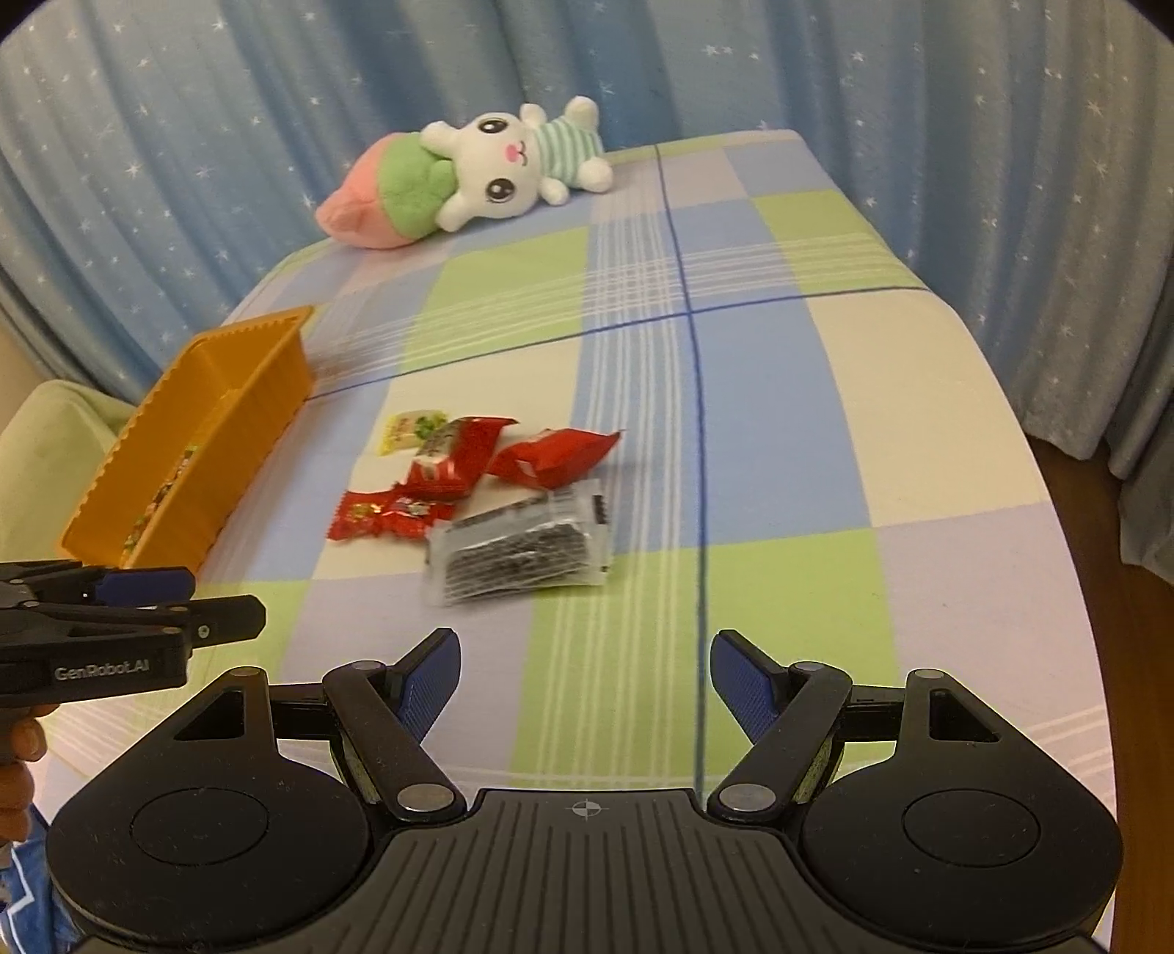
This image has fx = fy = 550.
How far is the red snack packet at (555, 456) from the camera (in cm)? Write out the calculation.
True size ~ 2.7 cm
Edges: (545, 431), (566, 483)
Size in pixels = sqrt((566 - 545)**2 + (483 - 431)**2) = 56 px
Depth = focal length * true size / size in pixels = 550 * 2.7 / 56 = 26.5 cm
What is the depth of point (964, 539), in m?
0.20
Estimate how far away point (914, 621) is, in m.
0.18
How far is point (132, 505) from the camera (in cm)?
39.0
